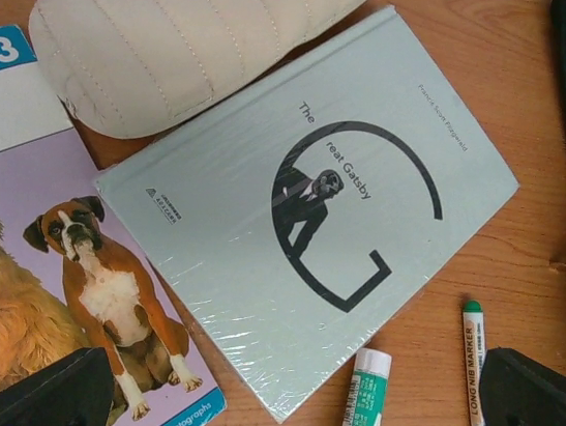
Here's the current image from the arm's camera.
Query: Which is the more distant of the surface at (453, 153) and the surface at (246, 356)?
(A) the surface at (246, 356) (B) the surface at (453, 153)
Result: B
Query: Camera-to-surface at (494, 373) range?
(A) 0.084 m (B) 0.040 m
Result: A
Query: How far is it from the pale book at (318, 215) over to the surface at (494, 373)?
(A) 0.086 m (B) 0.051 m (C) 0.241 m (D) 0.144 m
Result: D
Query: I'd like the distance from the camera to the surface at (142, 364).
(A) 0.194 m (B) 0.131 m
Result: A
Query: Is distance camera to the pale book at (318, 215) smaller than 0.5 m?
(A) No (B) Yes
Result: B
